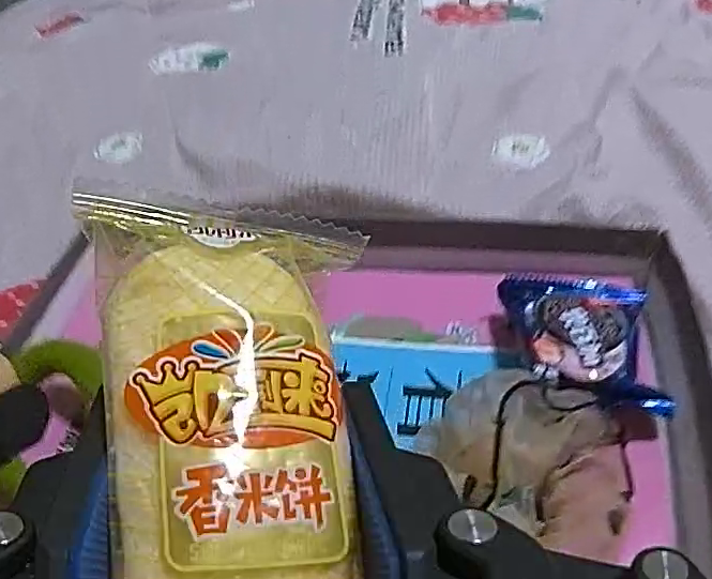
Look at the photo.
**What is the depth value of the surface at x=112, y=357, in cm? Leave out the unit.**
10.2

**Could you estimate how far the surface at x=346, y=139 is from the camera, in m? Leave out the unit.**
0.415

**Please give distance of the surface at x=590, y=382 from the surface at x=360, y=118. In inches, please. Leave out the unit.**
10.2

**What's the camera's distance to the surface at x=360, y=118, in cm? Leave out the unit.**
43.5

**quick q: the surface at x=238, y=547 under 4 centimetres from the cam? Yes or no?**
No

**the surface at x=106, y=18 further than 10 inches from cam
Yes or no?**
Yes

